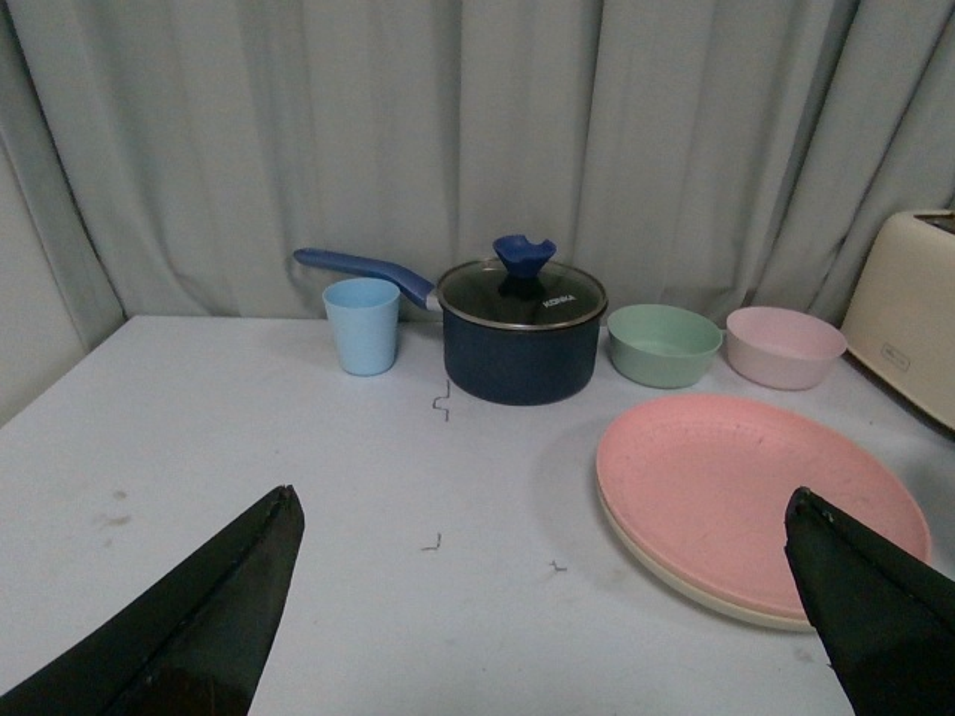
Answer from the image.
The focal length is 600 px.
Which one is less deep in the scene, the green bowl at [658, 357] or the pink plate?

Between the green bowl at [658, 357] and the pink plate, the one more in the foreground is the pink plate.

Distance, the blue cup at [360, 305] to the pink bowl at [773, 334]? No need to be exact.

The actual distance between the blue cup at [360, 305] and the pink bowl at [773, 334] is close to 466 millimeters.

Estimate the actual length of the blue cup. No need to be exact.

End to end, the blue cup spans about 104 millimeters.

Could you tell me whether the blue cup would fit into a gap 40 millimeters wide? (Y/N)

N

